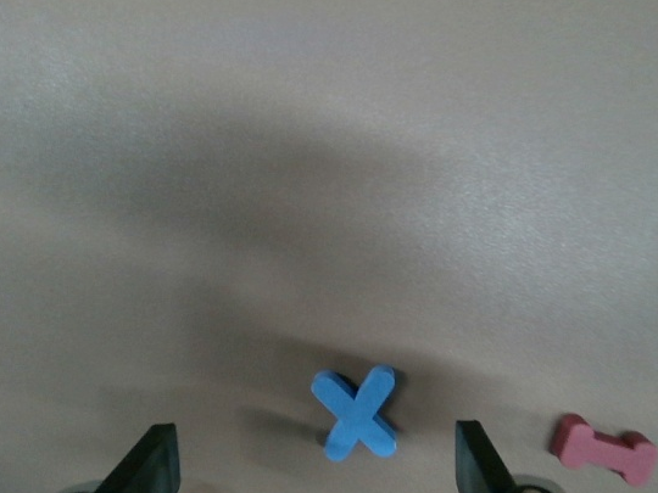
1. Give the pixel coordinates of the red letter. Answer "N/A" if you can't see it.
(x=604, y=448)
